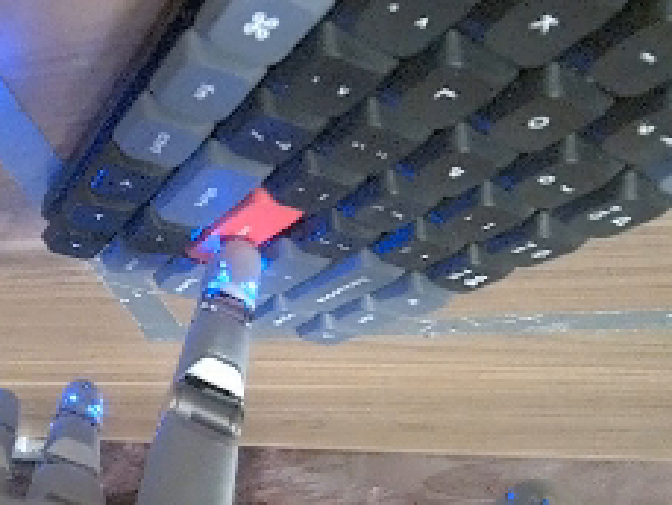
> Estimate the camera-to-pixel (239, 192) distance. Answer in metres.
0.162 m
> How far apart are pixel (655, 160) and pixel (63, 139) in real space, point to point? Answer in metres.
0.131 m
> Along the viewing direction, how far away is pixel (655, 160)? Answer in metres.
0.156 m
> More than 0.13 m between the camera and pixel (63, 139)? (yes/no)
Yes
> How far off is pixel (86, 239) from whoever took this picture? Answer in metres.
0.177 m
